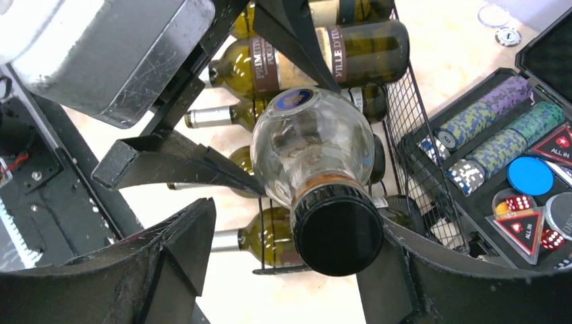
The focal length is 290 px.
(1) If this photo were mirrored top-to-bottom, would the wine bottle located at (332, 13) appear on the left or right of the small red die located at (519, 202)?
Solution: left
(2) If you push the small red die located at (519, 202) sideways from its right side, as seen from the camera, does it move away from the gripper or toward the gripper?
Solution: toward the gripper
